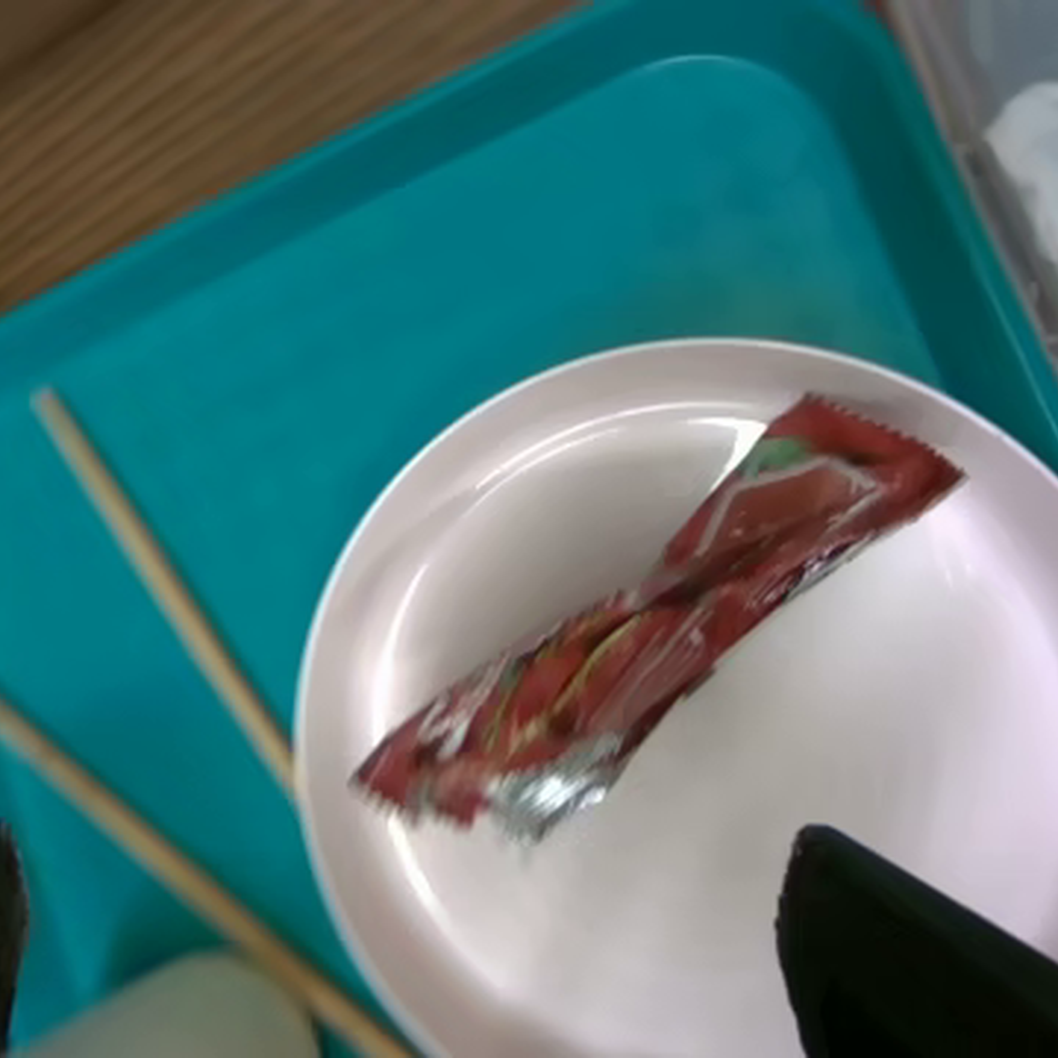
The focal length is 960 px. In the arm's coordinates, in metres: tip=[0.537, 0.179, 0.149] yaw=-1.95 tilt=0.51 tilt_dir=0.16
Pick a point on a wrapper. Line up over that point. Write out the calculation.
Wrapper: at (512, 750)
Where the gripper would land: (546, 689)
Gap right in the picture ≈ -0.007 m
Gap up in the picture ≈ -0.014 m
Picture right, in the arm's axes = (cos(yaw), sin(yaw)) = (cos(-1.95), sin(-1.95)) = (-0.370, -0.929)
Picture up, in the arm's axes = (-sin(yaw), cos(yaw)) = (0.929, -0.370)
Move = gap right × picture right + gap up × picture up = -0.007 × (-0.370, -0.929) + (-0.014) × (0.929, -0.370) = (-0.010, 0.012) m
Target = tip + move = (0.537, 0.179) + (-0.010, 0.012) = (0.527, 0.191) m
Distance to move = √((-0.010)² + 0.012²) = 0.016 m
Already lined up (within 0.02 m)? 0.016 < 0.02, so yes
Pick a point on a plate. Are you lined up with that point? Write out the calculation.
Plate: at (944, 709)
Where the gripper would land: (546, 689)
Gap right in the picture ≈ 0.084 m
Gap up in the picture ≈ -0.004 m
Picture right, in the arm's axes = (cos(yaw), sin(yaw)) = (cos(-1.95), sin(-1.95)) = (-0.370, -0.929)
Picture up, in the arm's axes = (-sin(yaw), cos(yaw)) = (0.929, -0.370)
Move = gap right × picture right + gap up × picture up = 0.084 × (-0.370, -0.929) + (-0.004) × (0.929, -0.370) = (-0.035, -0.077) m
Target = tip + move = (0.537, 0.179) + (-0.035, -0.077) = (0.502, 0.102) m
Distance to move = √((-0.035)² + (-0.077)²) = 0.085 m
Lined up (within 0.02 m)? 0.085 ≥ 0.02, so no
